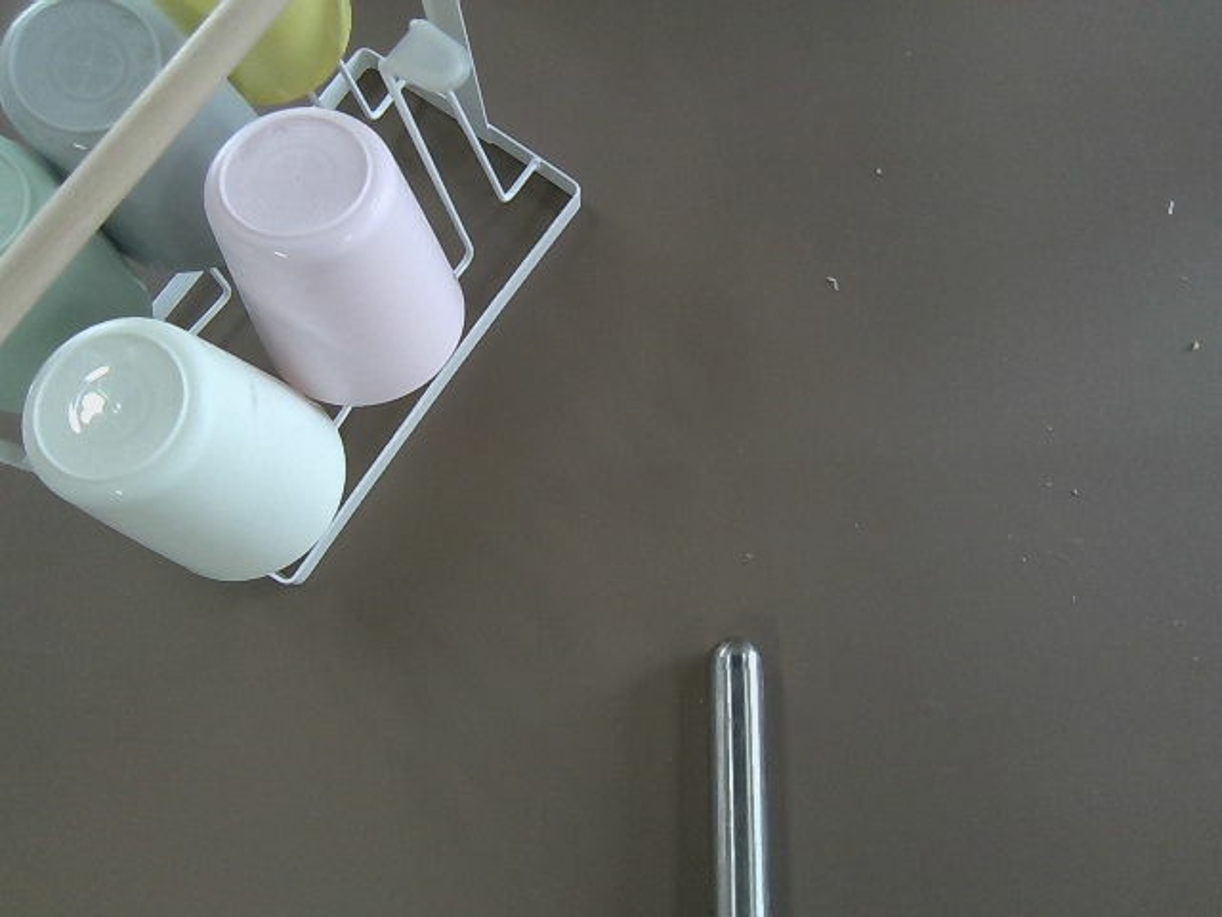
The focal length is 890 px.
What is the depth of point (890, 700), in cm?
39.9
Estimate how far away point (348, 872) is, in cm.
38.3
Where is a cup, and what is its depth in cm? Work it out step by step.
Pixel: (350, 291)
Opposite edges: (263, 117), (401, 393)
Size in pixels = √((401 - 263)² + (393 - 117)²) = 309 px
True size ≈ 10.0 cm
Distance from the camera = focal length × true size / size in pixels = 890 × 10.0 / 309 = 28.8 cm
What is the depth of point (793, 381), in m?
0.424
